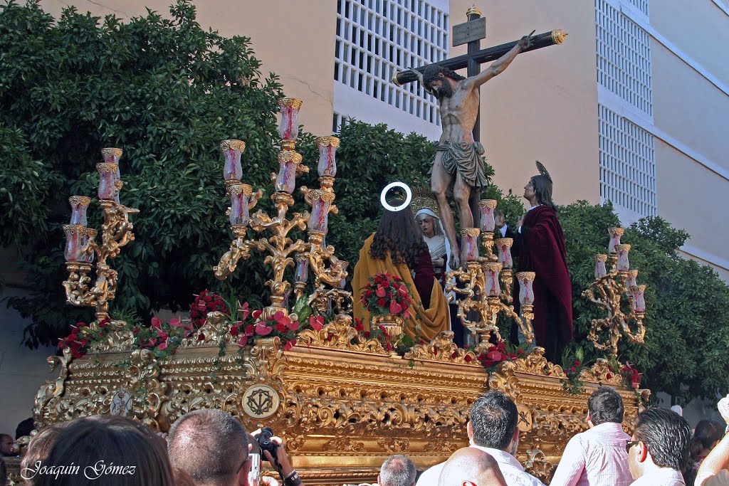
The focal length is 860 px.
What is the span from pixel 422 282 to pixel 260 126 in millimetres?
3770

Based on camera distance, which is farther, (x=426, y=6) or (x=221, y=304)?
(x=426, y=6)

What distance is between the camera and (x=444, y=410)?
5926 mm

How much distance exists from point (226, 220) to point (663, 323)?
9206mm

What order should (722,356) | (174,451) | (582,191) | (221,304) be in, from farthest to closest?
(582,191), (722,356), (221,304), (174,451)

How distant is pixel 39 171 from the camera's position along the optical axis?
8445 millimetres

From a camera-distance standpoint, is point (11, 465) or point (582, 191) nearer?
point (11, 465)

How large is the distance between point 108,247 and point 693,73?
21.2 meters

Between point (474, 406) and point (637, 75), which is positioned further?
point (637, 75)

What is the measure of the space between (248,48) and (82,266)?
687 centimetres

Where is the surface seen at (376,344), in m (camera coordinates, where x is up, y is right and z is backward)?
(-0.66, 0.08, -5.61)

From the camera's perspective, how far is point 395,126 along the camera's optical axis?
14297 mm

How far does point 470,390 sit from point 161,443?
486cm

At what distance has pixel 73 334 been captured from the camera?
5914 mm

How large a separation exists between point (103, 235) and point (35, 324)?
3822 millimetres

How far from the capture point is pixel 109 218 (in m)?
6.13

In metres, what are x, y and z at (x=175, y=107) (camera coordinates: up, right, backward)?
(1.41, -1.97, -9.02)

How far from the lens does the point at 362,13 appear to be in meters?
14.4

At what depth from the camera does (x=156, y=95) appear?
898 centimetres

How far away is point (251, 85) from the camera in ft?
34.9

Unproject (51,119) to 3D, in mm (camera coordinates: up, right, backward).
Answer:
(1253, -3184, -8797)

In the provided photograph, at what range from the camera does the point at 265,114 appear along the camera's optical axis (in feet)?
34.0

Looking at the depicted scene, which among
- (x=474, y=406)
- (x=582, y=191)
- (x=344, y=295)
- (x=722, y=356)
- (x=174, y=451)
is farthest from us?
(x=582, y=191)
